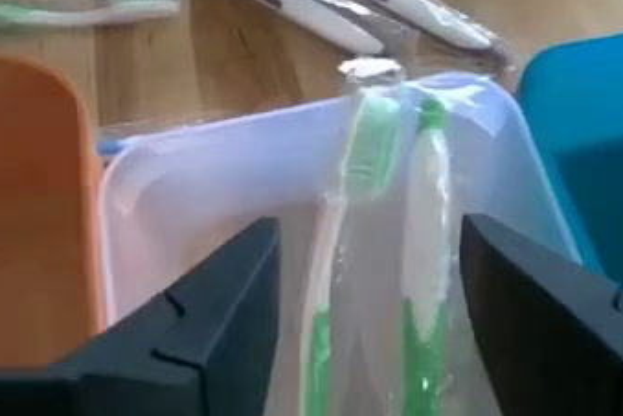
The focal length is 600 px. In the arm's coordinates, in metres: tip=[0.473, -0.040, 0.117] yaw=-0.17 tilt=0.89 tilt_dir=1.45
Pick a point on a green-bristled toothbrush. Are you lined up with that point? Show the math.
Green-bristled toothbrush: at (432, 236)
Going straight down, the gripper lands at: (374, 334)
Gap right in the image: about 0.017 m
Gap up in the image: about 0.022 m
Image right, in the arm's axes = (cos(yaw), sin(yaw)) = (cos(-0.17), sin(-0.17)) = (0.986, -0.169)
Image up, in the arm's axes = (-sin(yaw), cos(yaw)) = (0.169, 0.986)
Move = gap right * image right + gap up * image up = 0.017 * (0.986, -0.169) + 0.022 * (0.169, 0.986) = (0.020, 0.019) m
Goal = tip + move = (0.473, -0.040) + (0.020, 0.019) = (0.493, -0.021) m
Distance to move = sqrt(0.020^2 + 0.019^2) = 0.028 m
Lined up (within 0.02 m)? 0.028 >= 0.02, so no
